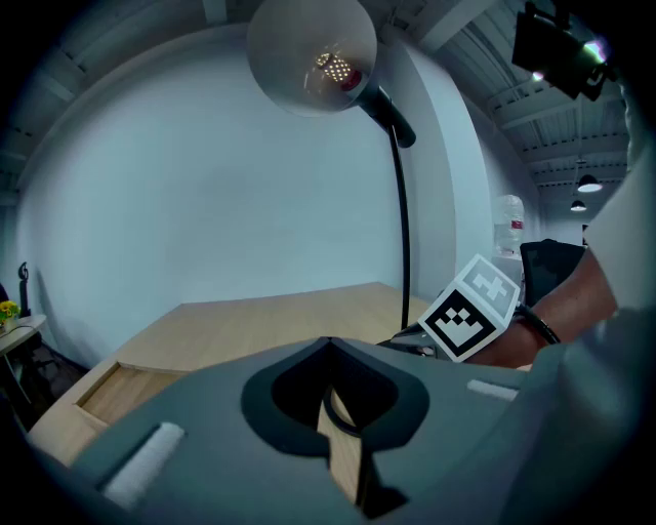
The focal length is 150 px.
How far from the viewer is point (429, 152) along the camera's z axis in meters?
0.671

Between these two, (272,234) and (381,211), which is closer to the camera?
(272,234)

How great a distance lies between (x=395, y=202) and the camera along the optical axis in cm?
79.2

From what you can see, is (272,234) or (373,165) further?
(373,165)

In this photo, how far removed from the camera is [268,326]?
42.0 cm

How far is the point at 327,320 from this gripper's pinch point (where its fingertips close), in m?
0.360

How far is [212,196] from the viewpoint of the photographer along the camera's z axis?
1.825 ft

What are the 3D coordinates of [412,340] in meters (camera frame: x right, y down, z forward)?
(0.123, 0.117, 0.195)

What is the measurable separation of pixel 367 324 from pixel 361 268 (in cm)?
40.1

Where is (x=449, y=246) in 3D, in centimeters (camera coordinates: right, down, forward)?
(62.1, -7.5, 67.5)

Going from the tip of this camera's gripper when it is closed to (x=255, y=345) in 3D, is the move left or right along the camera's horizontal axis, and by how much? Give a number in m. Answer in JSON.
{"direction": "left", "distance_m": 0.187}

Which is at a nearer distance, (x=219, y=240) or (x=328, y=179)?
(x=219, y=240)

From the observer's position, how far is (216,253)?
591 millimetres

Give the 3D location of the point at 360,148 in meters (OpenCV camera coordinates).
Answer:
(0.168, -0.599, 0.704)

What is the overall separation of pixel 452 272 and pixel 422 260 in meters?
0.200

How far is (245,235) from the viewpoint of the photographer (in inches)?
24.27

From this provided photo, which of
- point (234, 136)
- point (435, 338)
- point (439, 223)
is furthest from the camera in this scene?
point (439, 223)

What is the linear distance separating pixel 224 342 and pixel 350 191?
77.4 centimetres

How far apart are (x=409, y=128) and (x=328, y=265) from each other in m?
0.596

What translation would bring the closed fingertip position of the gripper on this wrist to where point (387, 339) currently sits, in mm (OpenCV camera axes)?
(128, 128, 211)

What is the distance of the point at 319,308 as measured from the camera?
1.749ft

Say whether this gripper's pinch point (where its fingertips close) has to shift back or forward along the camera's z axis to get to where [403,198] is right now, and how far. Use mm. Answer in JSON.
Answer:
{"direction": "forward", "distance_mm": 106}

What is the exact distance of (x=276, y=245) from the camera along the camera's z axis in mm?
656

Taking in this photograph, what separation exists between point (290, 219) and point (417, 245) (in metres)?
0.751

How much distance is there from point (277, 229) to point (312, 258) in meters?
0.205

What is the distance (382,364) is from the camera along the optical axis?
0.067 m

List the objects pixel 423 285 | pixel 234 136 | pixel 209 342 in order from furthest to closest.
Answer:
pixel 423 285 > pixel 234 136 > pixel 209 342
